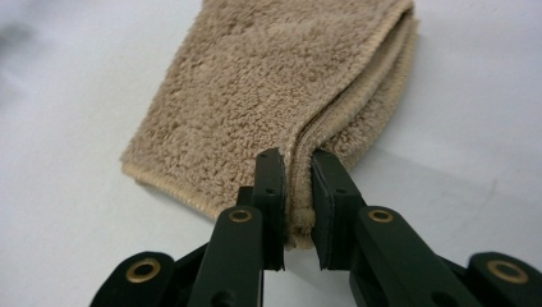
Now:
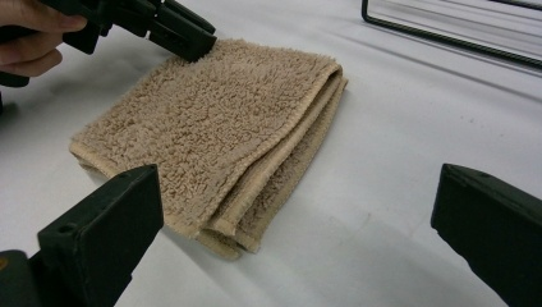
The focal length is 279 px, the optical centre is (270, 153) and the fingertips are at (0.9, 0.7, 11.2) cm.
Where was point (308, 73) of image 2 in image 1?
[371, 13]
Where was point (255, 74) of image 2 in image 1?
[298, 32]
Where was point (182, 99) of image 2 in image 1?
[223, 84]
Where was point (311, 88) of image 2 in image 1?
[379, 27]
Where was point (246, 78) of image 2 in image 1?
[288, 40]
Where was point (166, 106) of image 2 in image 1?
[208, 97]
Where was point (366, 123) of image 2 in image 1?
[457, 65]
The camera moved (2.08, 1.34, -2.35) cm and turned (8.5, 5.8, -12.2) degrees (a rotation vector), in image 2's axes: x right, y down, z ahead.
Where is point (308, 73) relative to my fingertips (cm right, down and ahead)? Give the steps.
Match in image 1: (371, 13)
Lens distortion: small
With the camera's turn undone = (371, 13) rotated by (-8.5, -5.8, 12.2) degrees = (356, 84)
Parallax in x = 356 - 308 = 48 px
Pixels from centre = 356 - 270 = 86 px
Depth = (focal length * move right - pixels from centre * move ahead) / parallax = (279 * 2.08 - 86 * (-2.35)) / 48 = (580.32 - (-202.1)) / 48 = 782.42 / 48 = 16.3 cm
Right of the camera = (x - centre x) * depth / focal length = (308 - 270) * 16.3 / 279 = 2.2 cm
Down from the camera = (y - centre y) * depth / focal length = (73 - 153) * 16.3 / 279 = -4.7 cm
Offset = (right, down, depth) - fingertips = (2.2, -4.7, 16.3) - (0.9, 0.7, 11.2) = (1.3, -5.4, 5.1) cm
Between the fingers? no
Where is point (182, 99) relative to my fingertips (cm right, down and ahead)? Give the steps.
Match in image 1: (223, 84)
Lens distortion: small
With the camera's turn undone = (223, 84) rotated by (-8.5, -5.8, 12.2) degrees = (207, 114)
Parallax in x = 207 - 182 = 25 px
Pixels from centre = 207 - 270 = -63 px
Depth = (focal length * move right - pixels from centre * move ahead) / parallax = (279 * 2.08 - (-63) * (-2.35)) / 25 = (580.32 - 148.05) / 25 = 432.27 / 25 = 17.3 cm
Right of the camera = (x - centre x) * depth / focal length = (182 - 270) * 17.3 / 279 = -5.5 cm
Down from the camera = (y - centre y) * depth / focal length = (99 - 153) * 17.3 / 279 = -3.3 cm
Offset = (right, down, depth) - fingertips = (-5.5, -3.3, 17.3) - (0.9, 0.7, 11.2) = (-6.4, -4.0, 6.1) cm
Between the fingers? no
